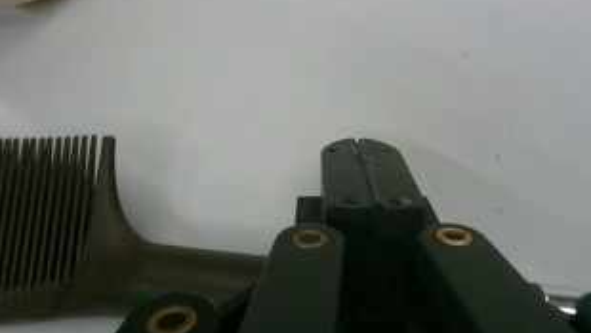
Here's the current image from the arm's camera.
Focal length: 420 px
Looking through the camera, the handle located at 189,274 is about 10 cm away.
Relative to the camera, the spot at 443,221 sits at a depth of 11 cm.
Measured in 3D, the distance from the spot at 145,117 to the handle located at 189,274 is 6 cm.
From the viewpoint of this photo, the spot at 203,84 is 14 cm away.
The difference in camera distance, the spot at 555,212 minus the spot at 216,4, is -5 cm.
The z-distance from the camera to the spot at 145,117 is 14 cm.
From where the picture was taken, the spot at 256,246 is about 11 cm away.
